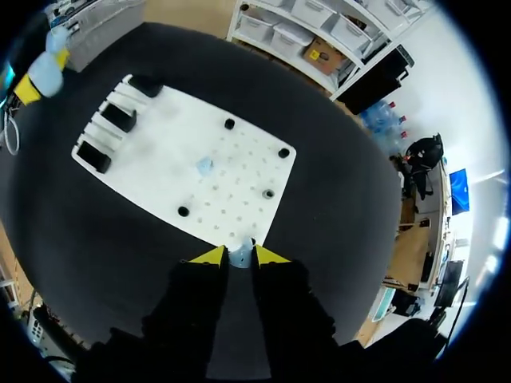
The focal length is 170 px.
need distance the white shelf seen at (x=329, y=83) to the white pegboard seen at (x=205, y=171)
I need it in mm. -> Around 1605 millimetres.
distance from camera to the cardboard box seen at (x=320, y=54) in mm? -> Around 1041 millimetres.
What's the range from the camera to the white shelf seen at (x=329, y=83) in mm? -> Around 1206 millimetres.
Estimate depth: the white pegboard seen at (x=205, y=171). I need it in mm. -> Around 188 millimetres.
